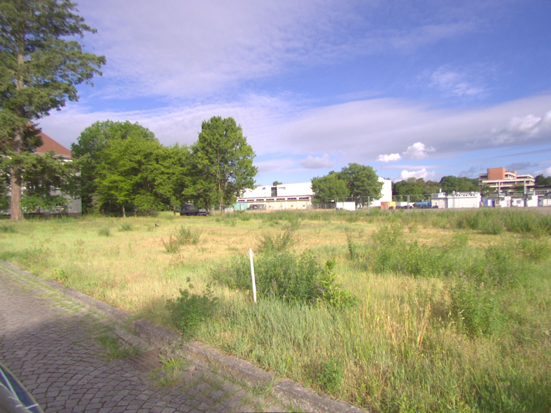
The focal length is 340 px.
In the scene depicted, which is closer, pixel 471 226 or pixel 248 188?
pixel 471 226

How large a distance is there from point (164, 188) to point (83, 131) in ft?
88.2

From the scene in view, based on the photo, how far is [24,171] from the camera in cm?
3335

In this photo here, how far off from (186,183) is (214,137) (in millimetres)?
6629

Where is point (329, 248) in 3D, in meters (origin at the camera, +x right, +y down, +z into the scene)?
(1.57, 1.18, 9.97)

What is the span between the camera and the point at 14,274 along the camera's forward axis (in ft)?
28.3

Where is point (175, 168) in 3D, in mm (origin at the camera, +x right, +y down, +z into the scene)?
(-14028, -5144, 48044)

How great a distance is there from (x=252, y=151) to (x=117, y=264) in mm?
32168

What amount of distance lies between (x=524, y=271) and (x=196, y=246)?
10023 millimetres

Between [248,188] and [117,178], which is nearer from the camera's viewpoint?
[248,188]

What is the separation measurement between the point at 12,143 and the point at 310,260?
41.9 m

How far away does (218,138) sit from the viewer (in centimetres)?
3650

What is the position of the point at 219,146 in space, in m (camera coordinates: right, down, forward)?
(-6.91, -7.20, 42.62)

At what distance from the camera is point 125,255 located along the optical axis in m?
10.7

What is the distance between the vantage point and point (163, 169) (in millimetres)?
44899

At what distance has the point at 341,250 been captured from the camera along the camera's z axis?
9688mm

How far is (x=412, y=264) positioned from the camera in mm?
6392

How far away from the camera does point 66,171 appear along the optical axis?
34.0 m

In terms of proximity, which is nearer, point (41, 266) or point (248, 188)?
point (41, 266)

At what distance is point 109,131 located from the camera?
62941 mm

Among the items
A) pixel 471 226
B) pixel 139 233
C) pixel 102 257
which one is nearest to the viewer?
pixel 102 257

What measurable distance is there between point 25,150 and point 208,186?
1976 centimetres

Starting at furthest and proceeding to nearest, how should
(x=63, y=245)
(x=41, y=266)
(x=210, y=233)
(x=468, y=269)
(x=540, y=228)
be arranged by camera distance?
(x=210, y=233)
(x=63, y=245)
(x=540, y=228)
(x=41, y=266)
(x=468, y=269)
